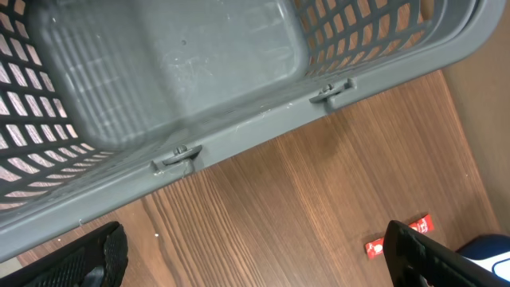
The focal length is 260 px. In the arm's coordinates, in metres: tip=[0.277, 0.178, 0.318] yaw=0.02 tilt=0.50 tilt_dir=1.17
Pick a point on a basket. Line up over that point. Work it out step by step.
Basket: pixel (151, 84)
Spot straight below the gripper: (210, 163)
Gap right in the image ≈ -0.088 m
Gap up in the image ≈ 0.118 m
Image right, in the arm's axes = (cos(yaw), sin(yaw)) = (cos(0.02), sin(0.02)) = (1.000, 0.020)
Image up, in the arm's axes = (-sin(yaw), cos(yaw)) = (-0.020, 1.000)
Move = gap right * image right + gap up * image up = -0.088 * (1.000, 0.020) + 0.118 * (-0.020, 1.000) = (-0.090, 0.116) m
Target = tip + move = (0.277, 0.178) + (-0.090, 0.116) = (0.187, 0.294) m
Distance to move = sqrt((-0.090)^2 + 0.116^2) = 0.147 m
Lined up before moving (within 0.02 m)? 0.147 >= 0.02, so no
